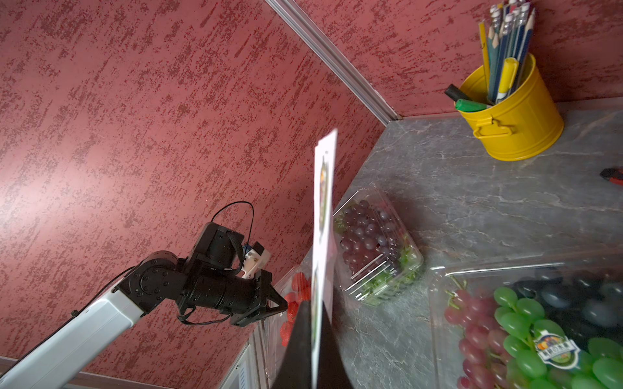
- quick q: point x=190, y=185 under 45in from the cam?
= yes
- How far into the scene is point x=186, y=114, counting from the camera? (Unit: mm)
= 521
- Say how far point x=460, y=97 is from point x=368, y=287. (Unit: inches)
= 12.1
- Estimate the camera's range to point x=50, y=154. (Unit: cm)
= 45.7
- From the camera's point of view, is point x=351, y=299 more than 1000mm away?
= no
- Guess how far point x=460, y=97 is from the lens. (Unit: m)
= 0.324
